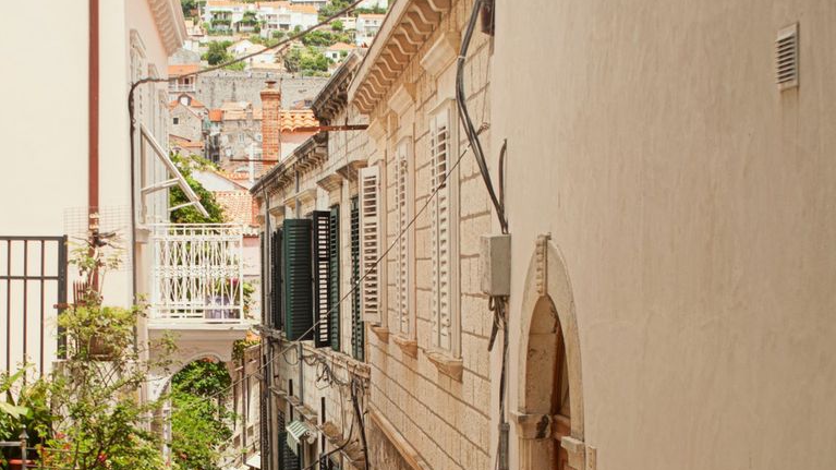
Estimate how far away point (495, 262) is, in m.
8.36
